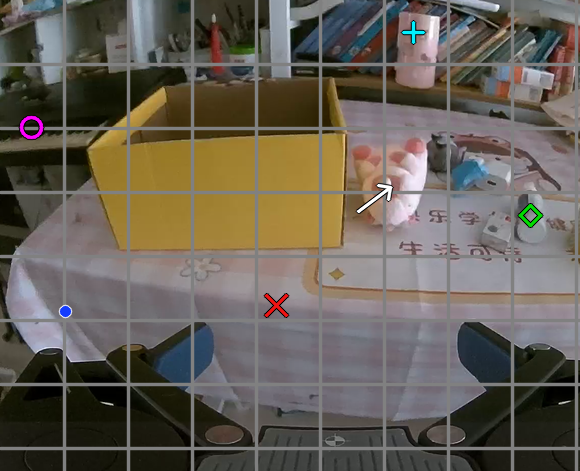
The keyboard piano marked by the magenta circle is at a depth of 75 cm.
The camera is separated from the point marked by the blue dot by 42 cm.
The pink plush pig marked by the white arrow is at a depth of 36 cm.
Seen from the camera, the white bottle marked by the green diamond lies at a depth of 35 cm.
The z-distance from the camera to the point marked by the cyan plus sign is 66 cm.
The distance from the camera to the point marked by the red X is 31 cm.
